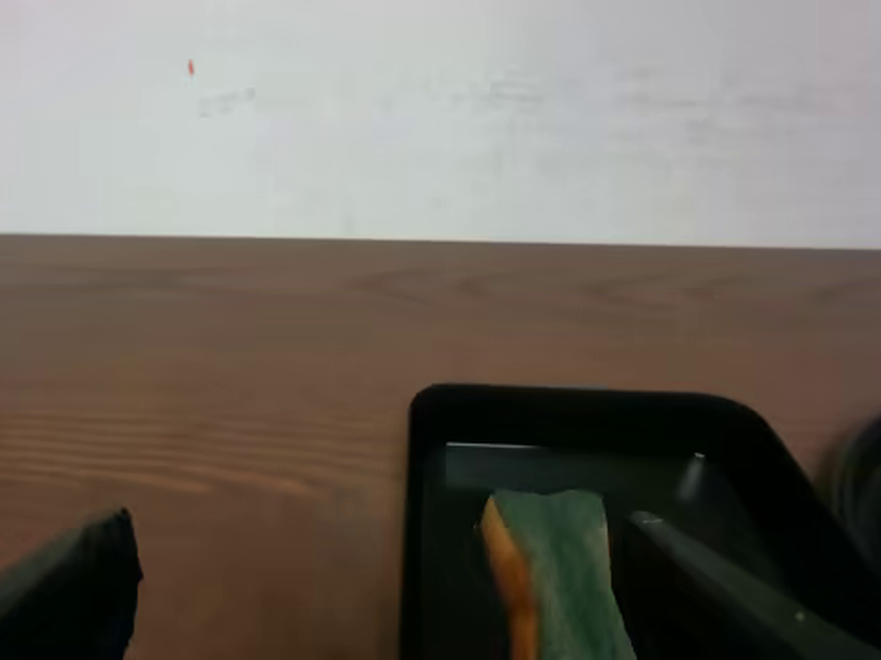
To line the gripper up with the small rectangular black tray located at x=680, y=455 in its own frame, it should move 17.3 cm right and 14.0 cm down.
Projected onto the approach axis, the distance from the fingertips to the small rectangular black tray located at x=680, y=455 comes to 20.1 cm.
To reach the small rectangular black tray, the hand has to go right.
